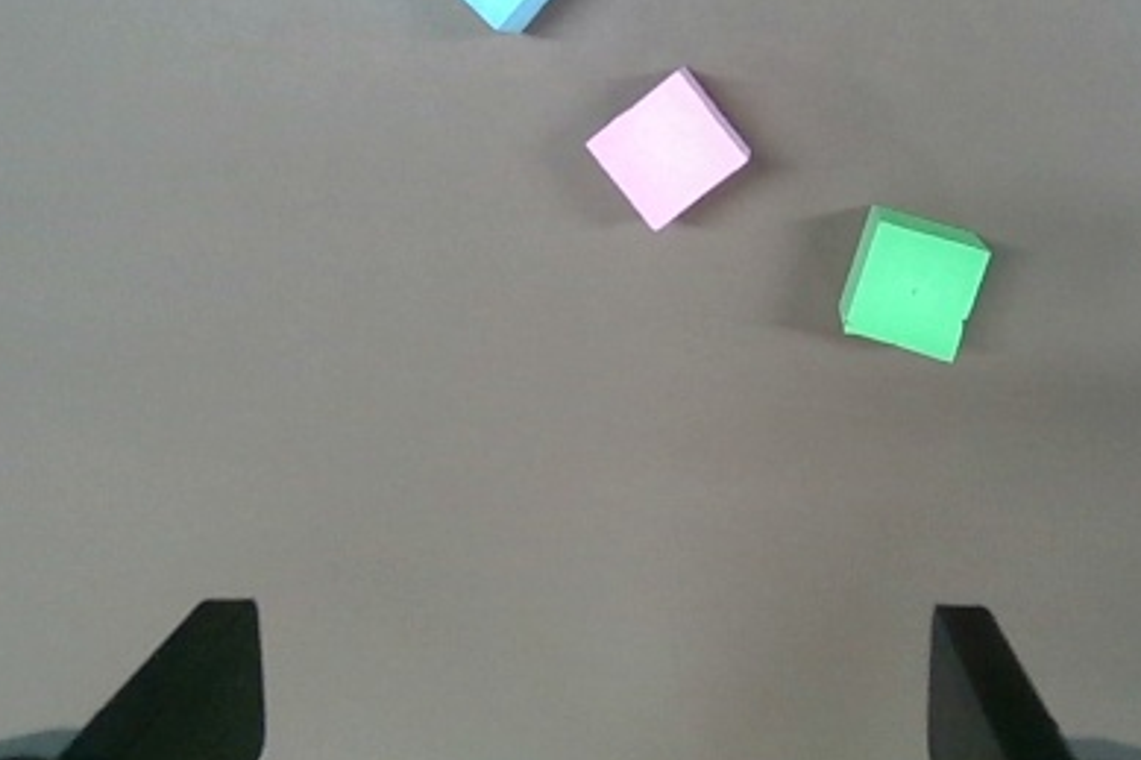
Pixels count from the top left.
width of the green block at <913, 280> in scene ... 6.5 centimetres
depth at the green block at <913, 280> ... 58.8 centimetres
